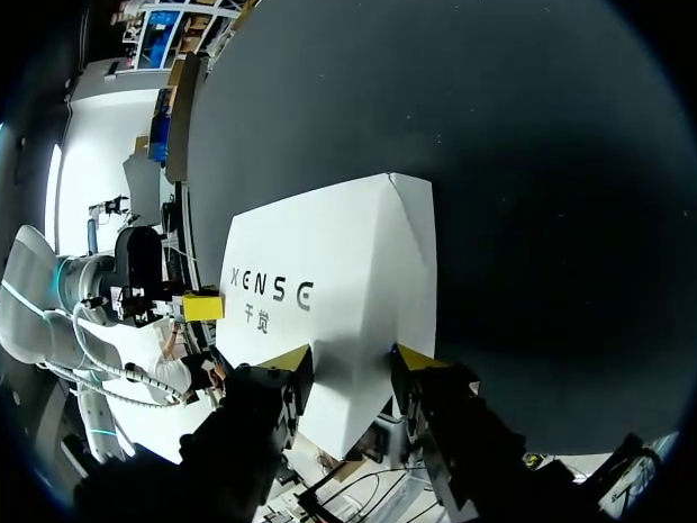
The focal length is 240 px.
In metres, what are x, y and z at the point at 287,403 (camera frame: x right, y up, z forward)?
(-0.022, -0.049, 0.070)

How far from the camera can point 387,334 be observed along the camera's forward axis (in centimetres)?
10.8

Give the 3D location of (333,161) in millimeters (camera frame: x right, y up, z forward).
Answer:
(-12, 78, 174)

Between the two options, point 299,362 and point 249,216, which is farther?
point 249,216

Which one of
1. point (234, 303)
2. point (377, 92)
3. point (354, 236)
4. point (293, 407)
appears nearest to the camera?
point (293, 407)

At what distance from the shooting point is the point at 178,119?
4.065 ft

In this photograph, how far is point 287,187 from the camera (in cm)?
22.1

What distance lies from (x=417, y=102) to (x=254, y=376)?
0.545ft

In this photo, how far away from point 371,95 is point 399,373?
175 mm

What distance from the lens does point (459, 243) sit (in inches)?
4.75

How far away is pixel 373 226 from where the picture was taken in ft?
0.35

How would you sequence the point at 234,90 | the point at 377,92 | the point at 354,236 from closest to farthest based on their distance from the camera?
1. the point at 354,236
2. the point at 377,92
3. the point at 234,90

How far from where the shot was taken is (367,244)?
0.348 feet

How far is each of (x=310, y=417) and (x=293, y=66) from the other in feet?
1.04

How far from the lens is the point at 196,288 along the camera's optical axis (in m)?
1.13

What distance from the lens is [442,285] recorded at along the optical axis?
13.1 centimetres

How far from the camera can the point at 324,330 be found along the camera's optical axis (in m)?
0.12

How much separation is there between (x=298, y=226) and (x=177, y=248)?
1.31m

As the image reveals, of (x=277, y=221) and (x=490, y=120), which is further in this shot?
(x=277, y=221)

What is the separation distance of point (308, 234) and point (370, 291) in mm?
54

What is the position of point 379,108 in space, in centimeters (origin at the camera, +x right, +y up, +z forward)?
(2.1, 10.5, 13.8)

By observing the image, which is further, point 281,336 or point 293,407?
point 281,336

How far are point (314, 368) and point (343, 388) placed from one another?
0.070 feet
